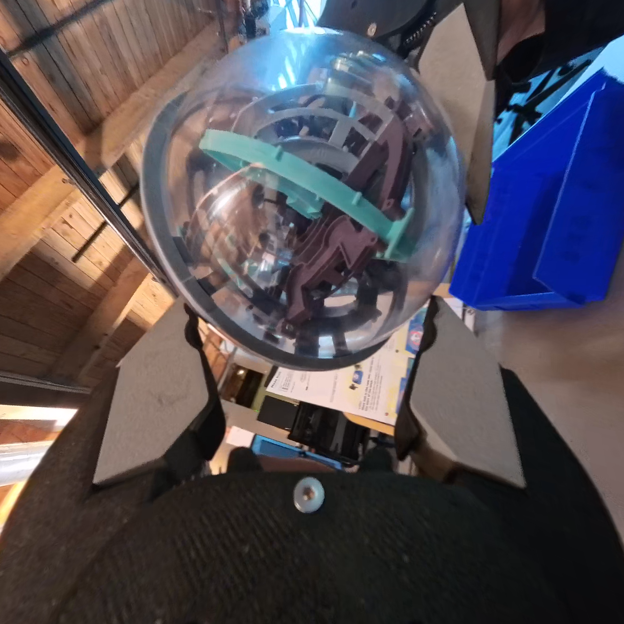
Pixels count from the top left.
**The printed sheet located at (354, 388) is how far from the camera?**
55.8 centimetres

**camera to the spot at pixel (75, 188) distance pls**
203.7 centimetres

**What depth would a depth sensor at the camera report for the spot at pixel (511, 241)?**
51.8 centimetres

**How far does the spot at pixel (341, 216) sit from the printed sheet located at (354, 388)?**
50.7 centimetres

